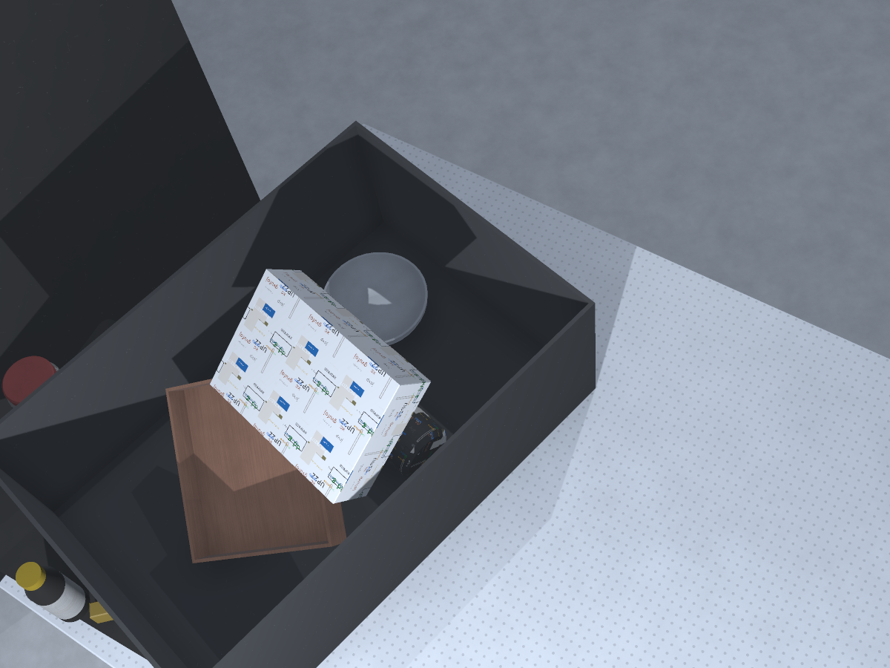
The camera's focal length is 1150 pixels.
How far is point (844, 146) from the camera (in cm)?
248.4
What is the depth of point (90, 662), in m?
2.135
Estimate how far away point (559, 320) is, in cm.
138.5
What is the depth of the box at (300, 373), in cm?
130.7
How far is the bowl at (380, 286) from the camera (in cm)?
160.8
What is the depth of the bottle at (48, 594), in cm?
123.8
